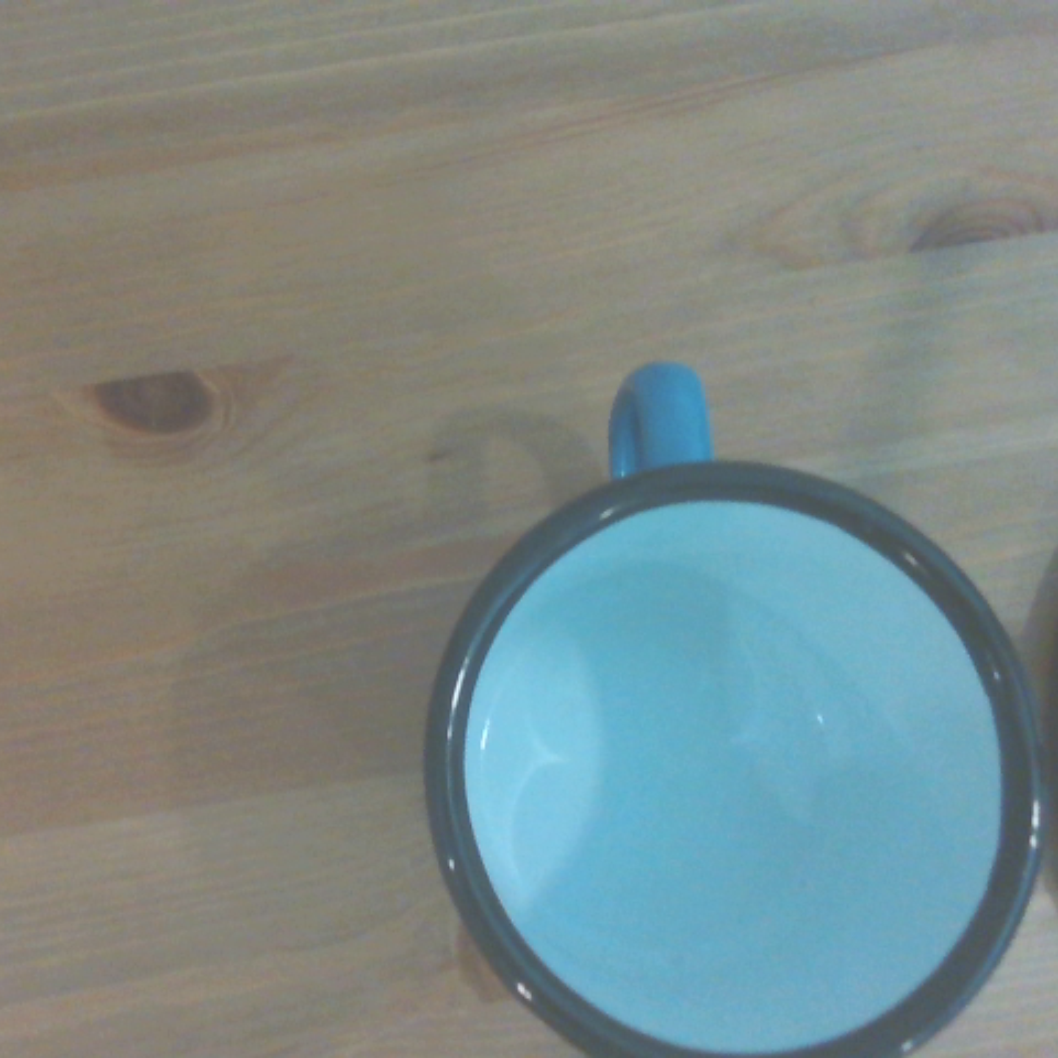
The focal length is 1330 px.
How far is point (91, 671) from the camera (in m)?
0.282
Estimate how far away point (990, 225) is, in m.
0.293
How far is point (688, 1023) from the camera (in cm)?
19.6
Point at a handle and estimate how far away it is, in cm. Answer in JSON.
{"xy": [664, 422], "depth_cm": 22.8}
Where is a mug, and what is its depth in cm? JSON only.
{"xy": [737, 761], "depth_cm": 27.2}
